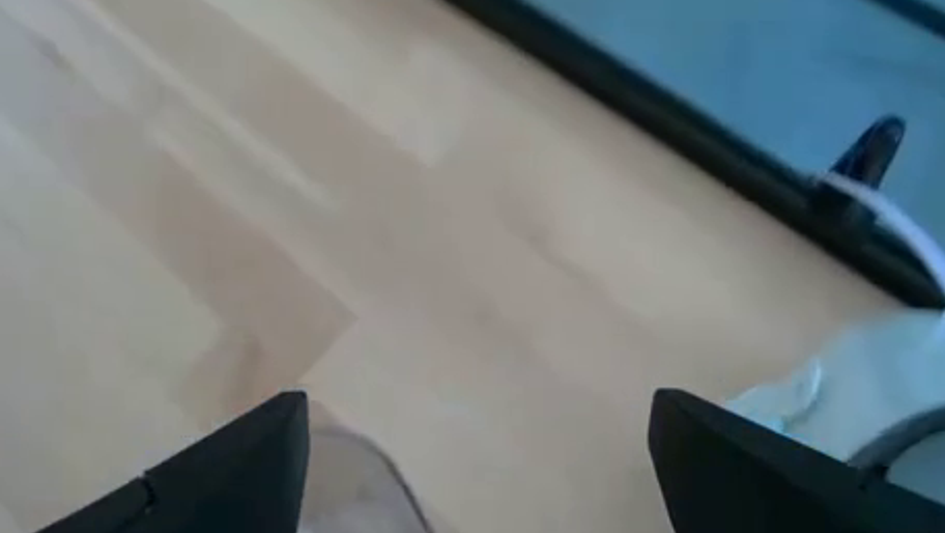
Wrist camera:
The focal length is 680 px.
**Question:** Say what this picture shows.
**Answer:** A blurry close view of a pale wooden surface with a black-edged blue area in one corner and two dark gripper fingers reaching in from the bottom.

**Question:** From the jaws, how far left or right is the point at 941,395, in meters? Use signs: + is right.
**Answer:** 0.129

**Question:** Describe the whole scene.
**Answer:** The camera looks down at a light wooden surface, with two dark gripper fingers at the bottom edge. A blue area with a black border fills the top right, with a small dark upright piece and a pale strap or cord by its edge. A whitish item lies at the right below it, and a translucent, dark-rimmed shape is partly in view at the bottom left.

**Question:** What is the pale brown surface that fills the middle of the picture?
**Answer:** It is a light wooden surface with a pattern of joined strips.

